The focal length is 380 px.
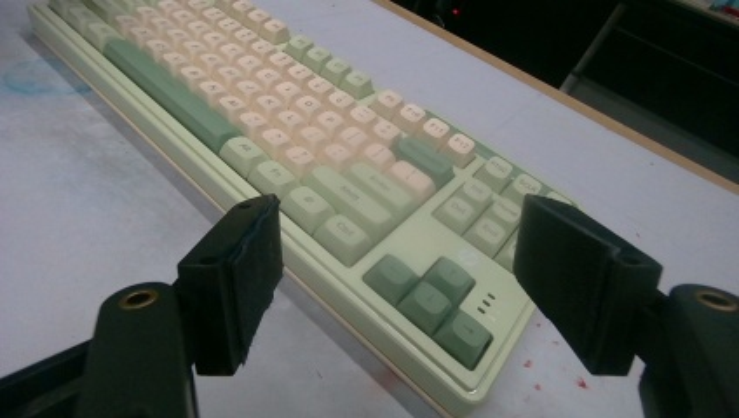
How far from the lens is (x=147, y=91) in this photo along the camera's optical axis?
0.726 ft

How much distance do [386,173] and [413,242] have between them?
0.045 meters

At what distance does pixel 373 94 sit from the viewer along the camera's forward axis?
0.264 m

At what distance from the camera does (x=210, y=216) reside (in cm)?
19.4

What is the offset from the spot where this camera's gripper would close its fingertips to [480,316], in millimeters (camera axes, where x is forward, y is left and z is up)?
(52, -40, -40)

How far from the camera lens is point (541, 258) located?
91mm

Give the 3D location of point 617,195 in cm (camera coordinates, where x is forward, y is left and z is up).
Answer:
(31.3, -20.7, 1.1)

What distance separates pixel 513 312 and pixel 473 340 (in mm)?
32

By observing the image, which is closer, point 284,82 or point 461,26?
point 284,82

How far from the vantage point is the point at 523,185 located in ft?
0.710

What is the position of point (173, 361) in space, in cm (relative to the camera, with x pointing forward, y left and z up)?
(5.3, 2.8, -2.2)

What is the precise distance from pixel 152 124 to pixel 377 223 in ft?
0.448

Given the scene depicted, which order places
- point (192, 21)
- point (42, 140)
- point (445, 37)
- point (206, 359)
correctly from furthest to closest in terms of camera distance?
point (445, 37) → point (192, 21) → point (42, 140) → point (206, 359)

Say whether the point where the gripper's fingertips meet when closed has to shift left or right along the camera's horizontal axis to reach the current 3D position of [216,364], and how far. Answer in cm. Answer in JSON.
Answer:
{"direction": "left", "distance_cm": 3.8}

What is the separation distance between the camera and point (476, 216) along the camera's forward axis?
202 mm

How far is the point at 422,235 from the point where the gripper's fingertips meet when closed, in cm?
7.9

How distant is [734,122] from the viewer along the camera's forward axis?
127.5 centimetres

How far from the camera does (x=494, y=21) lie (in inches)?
65.94

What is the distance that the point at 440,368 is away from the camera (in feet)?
0.482

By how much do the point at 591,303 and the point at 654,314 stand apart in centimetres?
1.0

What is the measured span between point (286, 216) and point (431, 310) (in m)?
0.079

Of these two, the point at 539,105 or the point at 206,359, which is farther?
the point at 539,105

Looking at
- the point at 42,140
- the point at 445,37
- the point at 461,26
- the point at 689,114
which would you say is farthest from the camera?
the point at 461,26

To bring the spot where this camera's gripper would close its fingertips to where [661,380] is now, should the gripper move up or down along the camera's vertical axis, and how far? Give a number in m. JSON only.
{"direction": "down", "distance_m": 0.023}

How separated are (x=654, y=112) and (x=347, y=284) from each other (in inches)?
65.98

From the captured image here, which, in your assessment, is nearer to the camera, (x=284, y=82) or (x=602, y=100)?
(x=284, y=82)

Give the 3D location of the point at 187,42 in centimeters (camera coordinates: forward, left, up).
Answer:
(25.2, 12.1, 11.1)
